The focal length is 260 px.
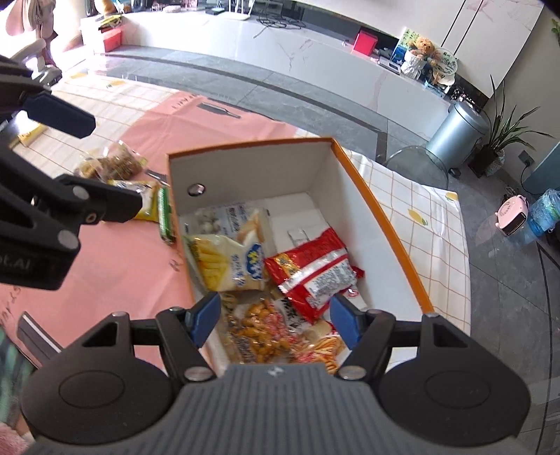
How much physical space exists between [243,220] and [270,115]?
102.4cm

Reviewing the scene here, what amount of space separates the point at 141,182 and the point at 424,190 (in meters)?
0.55

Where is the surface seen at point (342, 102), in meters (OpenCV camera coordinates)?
(0.402, -0.827, 1.427)

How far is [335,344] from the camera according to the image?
0.25 metres

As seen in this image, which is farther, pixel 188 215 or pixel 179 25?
pixel 179 25

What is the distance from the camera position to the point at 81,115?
0.12 meters

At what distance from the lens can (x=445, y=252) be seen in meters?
0.42

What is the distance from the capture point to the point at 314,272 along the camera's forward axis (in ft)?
0.96

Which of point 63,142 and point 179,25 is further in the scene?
point 179,25

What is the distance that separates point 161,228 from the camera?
1.024 ft

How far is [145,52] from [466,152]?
7.544ft

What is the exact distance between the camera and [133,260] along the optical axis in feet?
0.98

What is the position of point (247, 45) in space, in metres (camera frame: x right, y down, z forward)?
(-0.188, -1.230, 1.357)

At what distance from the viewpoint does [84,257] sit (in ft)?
0.94

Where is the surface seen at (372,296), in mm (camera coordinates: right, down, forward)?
(124, 78, 318)

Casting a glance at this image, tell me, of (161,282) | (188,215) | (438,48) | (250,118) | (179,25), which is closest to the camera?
(161,282)

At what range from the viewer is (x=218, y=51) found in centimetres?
143.5

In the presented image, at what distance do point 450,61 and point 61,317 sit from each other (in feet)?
6.61

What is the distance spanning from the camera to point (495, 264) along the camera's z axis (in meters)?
1.04

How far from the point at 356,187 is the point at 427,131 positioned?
154.1 cm

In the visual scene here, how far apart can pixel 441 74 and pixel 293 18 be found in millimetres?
1057

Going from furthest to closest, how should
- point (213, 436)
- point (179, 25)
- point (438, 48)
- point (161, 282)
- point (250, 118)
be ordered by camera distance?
point (179, 25)
point (438, 48)
point (250, 118)
point (161, 282)
point (213, 436)

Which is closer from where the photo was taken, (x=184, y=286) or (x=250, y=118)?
(x=184, y=286)
